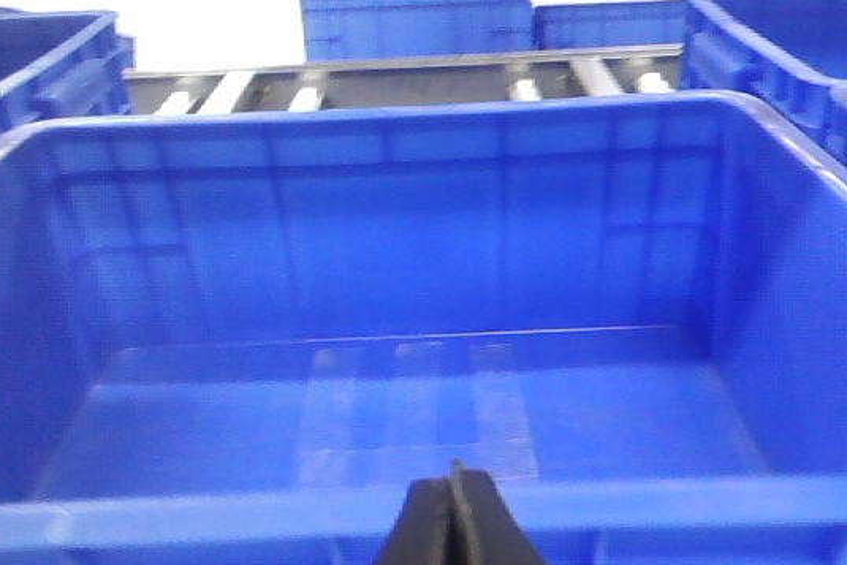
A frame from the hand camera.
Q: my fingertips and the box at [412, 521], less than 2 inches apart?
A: yep
